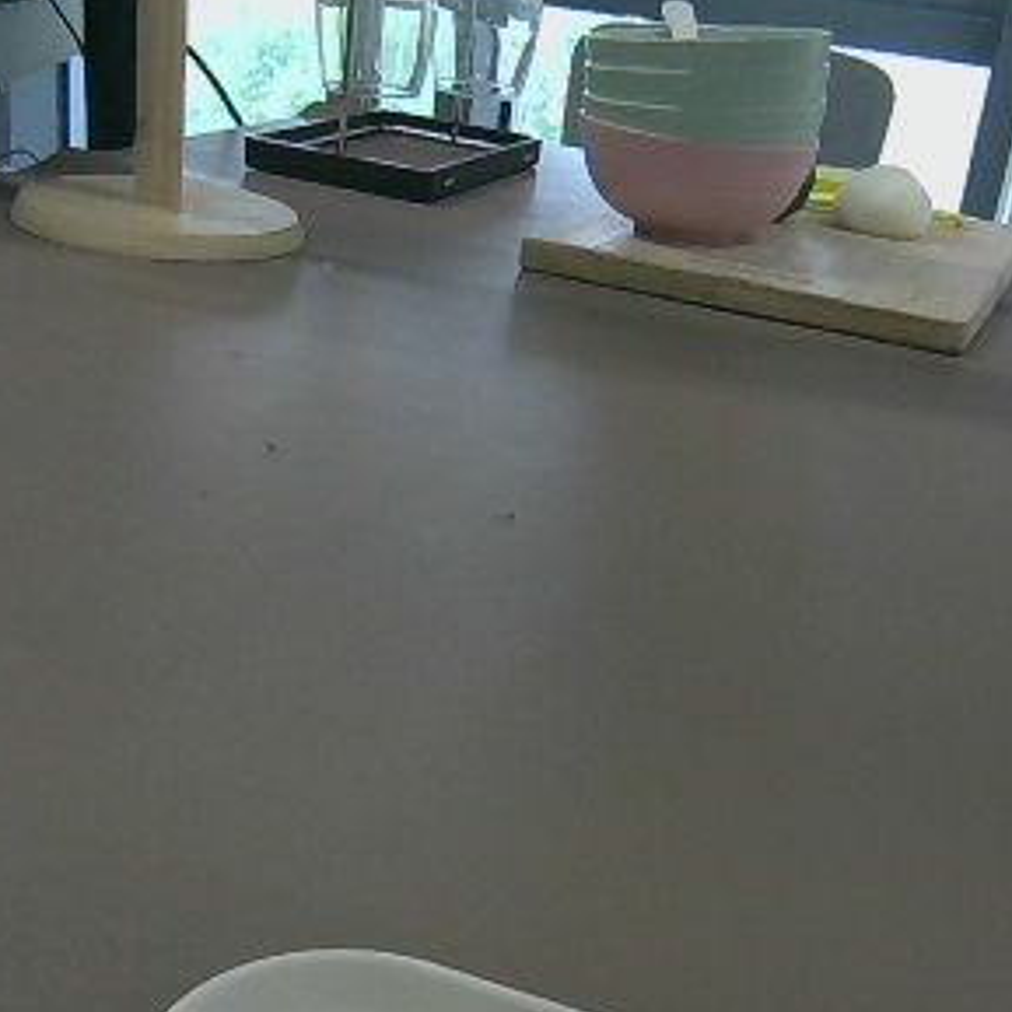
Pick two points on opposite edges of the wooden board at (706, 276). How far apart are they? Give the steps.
Physical span: about 24.6 cm
Edge pixels: (539, 270), (1001, 288)
Span in pixels = sqrt((1001 - 539)^2 + (288 - 270)^2) = 462 px
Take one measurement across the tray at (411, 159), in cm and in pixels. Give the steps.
Physical span: about 17.1 cm
Edge pixels: (254, 133), (514, 174)
Span in pixels = sqrt((514 - 254)^2 + (174 - 133)^2) = 263 px
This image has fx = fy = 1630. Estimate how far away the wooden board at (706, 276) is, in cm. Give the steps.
Depth = focal length * physical span / span in pixels = 1630 * 24.6 / 462 = 86.8 cm
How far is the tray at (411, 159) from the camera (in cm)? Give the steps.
Depth = focal length * physical span / span in pixels = 1630 * 17.1 / 263 = 106.0 cm
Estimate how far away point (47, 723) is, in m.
0.375
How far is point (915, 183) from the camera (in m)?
0.973
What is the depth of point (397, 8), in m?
1.107
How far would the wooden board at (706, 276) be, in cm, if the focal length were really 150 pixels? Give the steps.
Depth = focal length * physical span / span in pixels = 150 * 24.6 / 462 = 8.0 cm
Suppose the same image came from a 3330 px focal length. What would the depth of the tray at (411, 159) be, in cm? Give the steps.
Depth = focal length * physical span / span in pixels = 3330 * 17.1 / 263 = 216.5 cm
